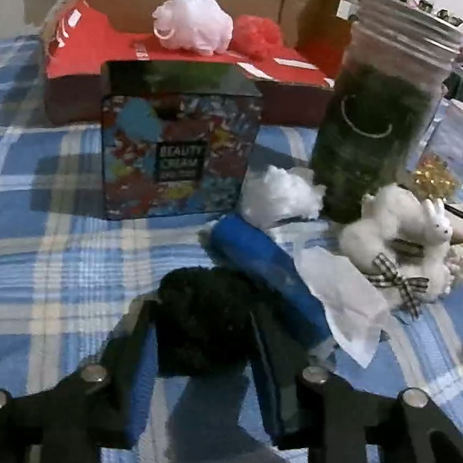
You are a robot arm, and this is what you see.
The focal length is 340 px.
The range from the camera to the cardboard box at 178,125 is 5.3 inches.
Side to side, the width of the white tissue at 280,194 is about 0.9 inches.
